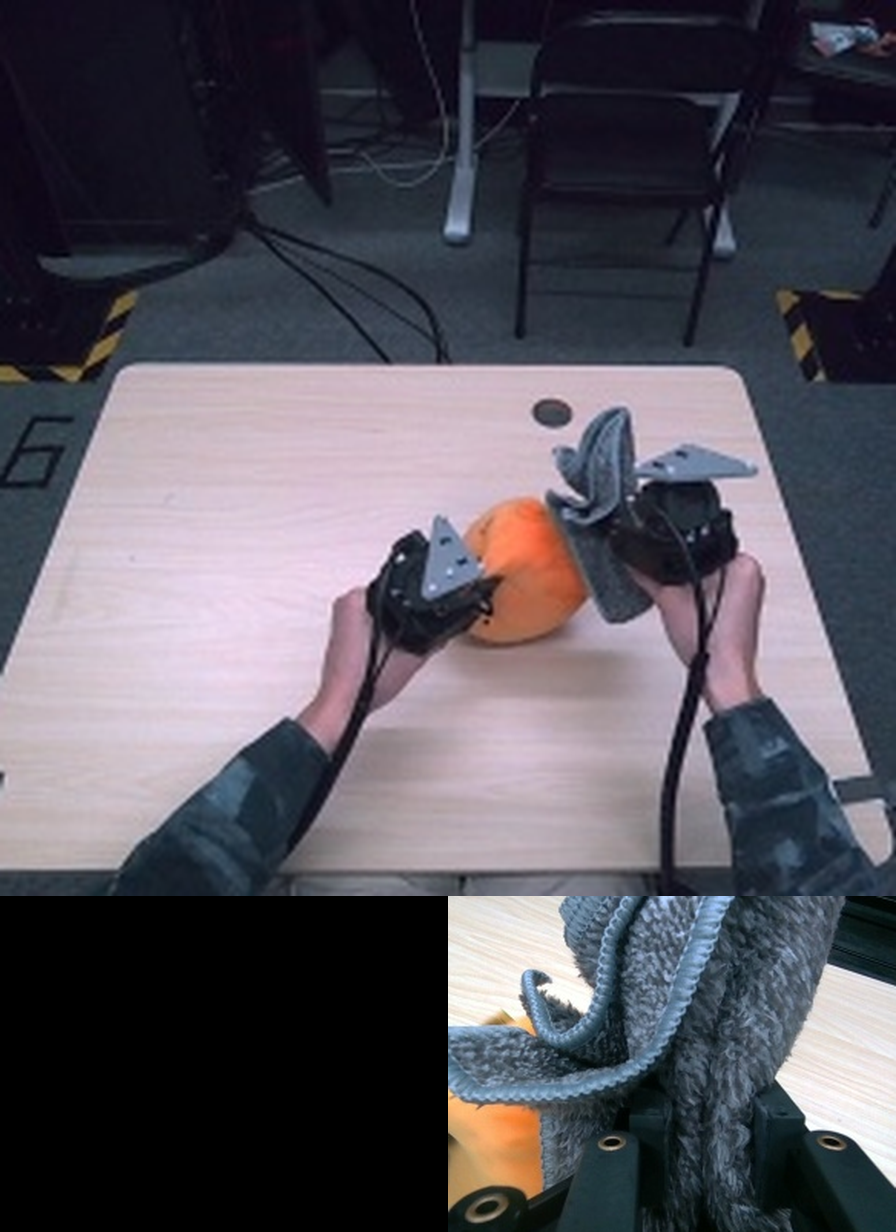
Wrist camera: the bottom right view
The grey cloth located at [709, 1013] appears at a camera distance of 7.9 centimeters.
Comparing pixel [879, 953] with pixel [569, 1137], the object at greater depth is pixel [879, 953].
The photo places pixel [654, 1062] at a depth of 7.9 centimeters.
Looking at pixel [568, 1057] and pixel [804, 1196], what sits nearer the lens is pixel [804, 1196].
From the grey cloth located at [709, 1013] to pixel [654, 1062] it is 1.8 centimeters.
